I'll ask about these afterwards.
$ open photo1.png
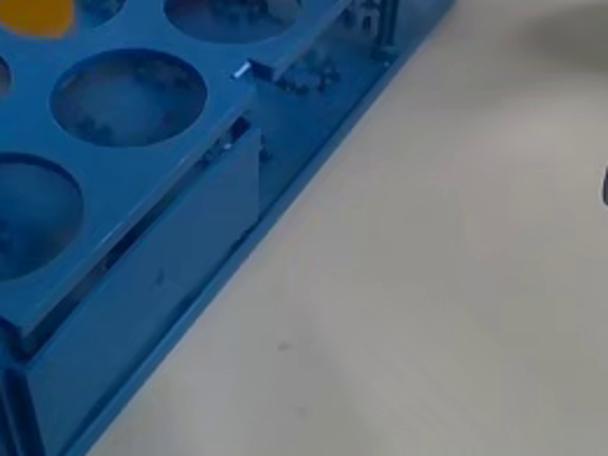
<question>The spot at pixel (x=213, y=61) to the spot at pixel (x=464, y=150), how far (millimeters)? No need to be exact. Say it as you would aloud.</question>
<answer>seventy-nine millimetres</answer>
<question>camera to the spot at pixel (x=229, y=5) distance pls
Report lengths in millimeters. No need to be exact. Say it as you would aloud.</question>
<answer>one hundred ninety-six millimetres</answer>
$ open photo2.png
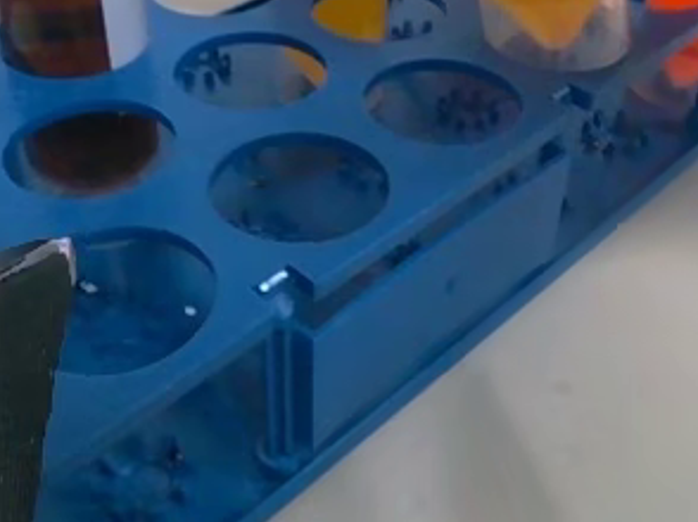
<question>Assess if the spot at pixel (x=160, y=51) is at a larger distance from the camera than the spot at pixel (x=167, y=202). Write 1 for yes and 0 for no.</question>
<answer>1</answer>
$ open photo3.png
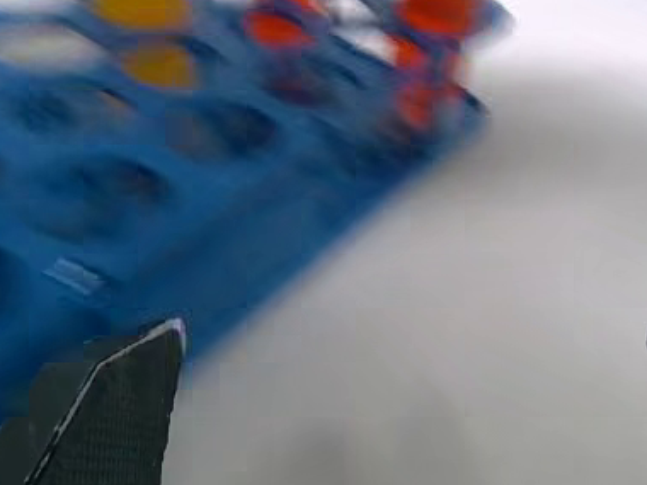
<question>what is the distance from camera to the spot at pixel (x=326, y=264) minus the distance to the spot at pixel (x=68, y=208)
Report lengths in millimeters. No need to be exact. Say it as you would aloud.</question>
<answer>fifty-seven millimetres</answer>
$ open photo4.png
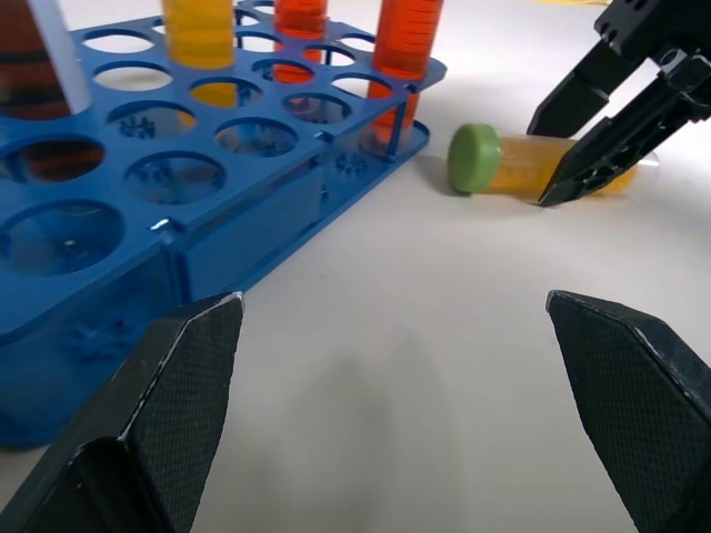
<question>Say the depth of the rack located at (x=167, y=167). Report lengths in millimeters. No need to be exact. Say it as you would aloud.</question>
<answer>one hundred forty-two millimetres</answer>
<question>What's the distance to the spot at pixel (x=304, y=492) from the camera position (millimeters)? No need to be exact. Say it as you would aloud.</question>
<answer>one hundred sixteen millimetres</answer>
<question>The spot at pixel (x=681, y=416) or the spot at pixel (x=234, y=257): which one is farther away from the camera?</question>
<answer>the spot at pixel (x=234, y=257)</answer>
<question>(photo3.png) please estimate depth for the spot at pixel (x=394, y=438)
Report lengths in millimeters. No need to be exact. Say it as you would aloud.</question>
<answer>one hundred fifty-two millimetres</answer>
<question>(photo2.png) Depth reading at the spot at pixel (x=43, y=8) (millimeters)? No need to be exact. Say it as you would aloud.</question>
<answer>one hundred fifty-nine millimetres</answer>
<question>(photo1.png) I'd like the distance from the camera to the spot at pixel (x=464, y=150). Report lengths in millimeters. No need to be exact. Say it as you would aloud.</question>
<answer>two hundred twenty-six millimetres</answer>
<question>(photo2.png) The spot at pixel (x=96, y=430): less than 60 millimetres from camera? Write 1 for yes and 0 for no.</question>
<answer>0</answer>
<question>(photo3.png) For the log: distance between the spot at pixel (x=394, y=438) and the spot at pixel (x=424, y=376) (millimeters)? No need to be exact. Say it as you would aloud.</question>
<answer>twenty-one millimetres</answer>
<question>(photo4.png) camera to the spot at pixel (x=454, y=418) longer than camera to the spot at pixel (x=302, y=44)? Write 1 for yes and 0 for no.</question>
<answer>0</answer>
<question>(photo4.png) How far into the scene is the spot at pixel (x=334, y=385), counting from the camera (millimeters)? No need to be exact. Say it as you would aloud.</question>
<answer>one hundred forty millimetres</answer>
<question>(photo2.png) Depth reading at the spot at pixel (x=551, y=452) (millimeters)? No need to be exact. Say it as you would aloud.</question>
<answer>one hundred sixty-seven millimetres</answer>
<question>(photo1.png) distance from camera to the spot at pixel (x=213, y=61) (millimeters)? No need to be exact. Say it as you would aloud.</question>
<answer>one hundred seventy-one millimetres</answer>
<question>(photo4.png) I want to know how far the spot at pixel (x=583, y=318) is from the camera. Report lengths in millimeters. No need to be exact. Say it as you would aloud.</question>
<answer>eighty-seven millimetres</answer>
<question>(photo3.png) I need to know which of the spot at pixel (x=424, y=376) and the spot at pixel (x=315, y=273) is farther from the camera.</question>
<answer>the spot at pixel (x=315, y=273)</answer>
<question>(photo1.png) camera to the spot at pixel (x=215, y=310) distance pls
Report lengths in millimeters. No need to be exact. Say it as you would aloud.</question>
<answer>one hundred eighty-eight millimetres</answer>
